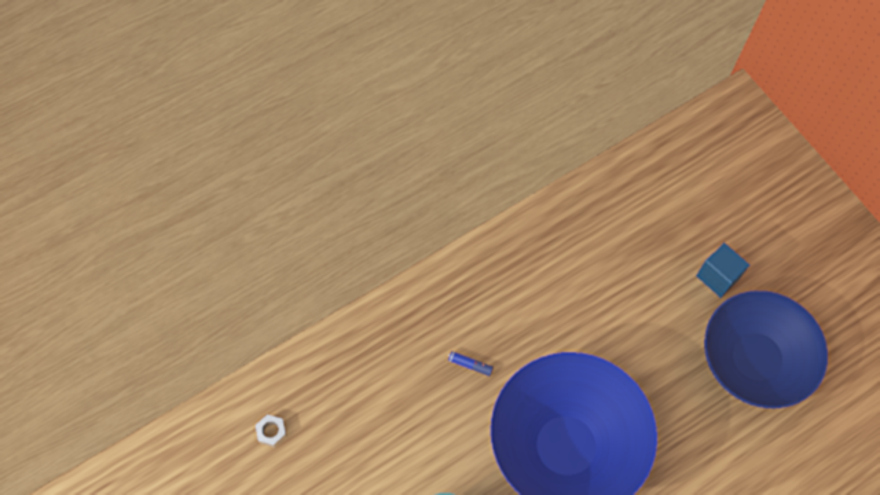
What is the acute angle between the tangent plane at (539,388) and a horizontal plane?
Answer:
49°
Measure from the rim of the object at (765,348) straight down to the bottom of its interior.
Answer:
3 centimeters
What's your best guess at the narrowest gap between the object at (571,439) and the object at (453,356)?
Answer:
5 centimeters
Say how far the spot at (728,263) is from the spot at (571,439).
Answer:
23 centimeters
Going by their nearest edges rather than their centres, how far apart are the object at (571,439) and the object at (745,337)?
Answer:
8 centimeters
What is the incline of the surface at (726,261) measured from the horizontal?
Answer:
0°
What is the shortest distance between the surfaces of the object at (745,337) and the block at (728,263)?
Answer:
1 centimeter
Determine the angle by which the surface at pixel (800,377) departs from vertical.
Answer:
55°
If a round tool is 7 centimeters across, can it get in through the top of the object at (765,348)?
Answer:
yep
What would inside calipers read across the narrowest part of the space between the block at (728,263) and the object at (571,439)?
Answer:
15 centimeters
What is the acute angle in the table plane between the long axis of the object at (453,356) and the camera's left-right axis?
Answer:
22°
